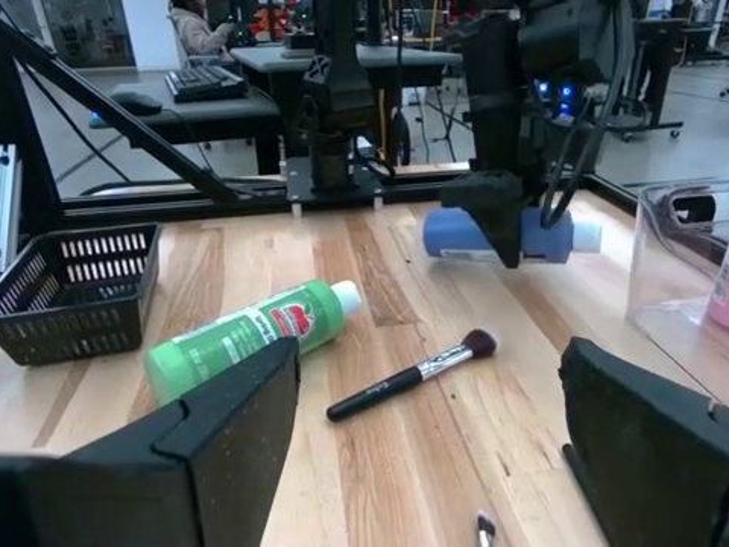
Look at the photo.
Question: Is the distance from the camera to the table @ (404, 289) smaller than the distance from the camera to the spot at (363, 351)?
[1] Yes
[2] No
Answer: 2

Question: At what distance from the camera does the spot at (123, 436) appear?
[1] 110 millimeters
[2] 65 millimeters
Answer: 2

Question: The spot at (14, 25) closer than the spot at (248, 76)?
[1] Yes
[2] No
Answer: 1

Question: Work out whether the spot at (381, 61) or the spot at (647, 143) is the more distant one.
[1] the spot at (647, 143)
[2] the spot at (381, 61)
Answer: 1

